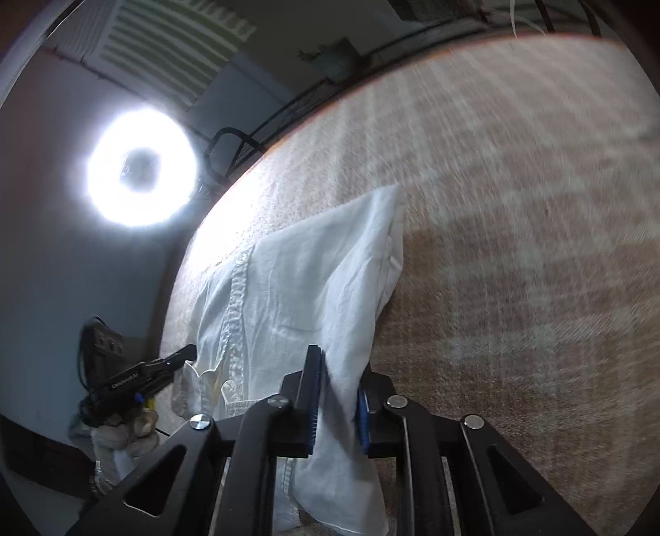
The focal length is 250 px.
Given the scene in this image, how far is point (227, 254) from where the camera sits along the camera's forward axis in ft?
1.107

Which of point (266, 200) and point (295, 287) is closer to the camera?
point (295, 287)

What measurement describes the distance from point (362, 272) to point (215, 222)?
1.405 feet

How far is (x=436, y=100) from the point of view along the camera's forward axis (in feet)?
0.575

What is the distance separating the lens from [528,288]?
9.4cm

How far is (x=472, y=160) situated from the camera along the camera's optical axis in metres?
0.136

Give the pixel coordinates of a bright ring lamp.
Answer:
(142, 171)

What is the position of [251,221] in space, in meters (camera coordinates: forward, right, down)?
(0.316, -0.106, -0.086)

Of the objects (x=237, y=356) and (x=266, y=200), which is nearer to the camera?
(x=237, y=356)

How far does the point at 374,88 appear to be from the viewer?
25.3 cm

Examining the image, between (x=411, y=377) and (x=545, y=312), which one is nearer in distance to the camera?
(x=545, y=312)

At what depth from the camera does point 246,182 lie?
1.345 feet

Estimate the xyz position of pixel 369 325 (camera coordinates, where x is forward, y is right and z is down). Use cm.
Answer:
(11.0, 1.7, 1.7)

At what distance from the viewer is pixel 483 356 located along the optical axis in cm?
10.0

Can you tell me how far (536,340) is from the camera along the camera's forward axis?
85mm

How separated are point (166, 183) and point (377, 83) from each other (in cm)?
50.6

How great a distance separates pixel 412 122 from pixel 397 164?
0.057 metres

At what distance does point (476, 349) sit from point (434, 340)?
23mm
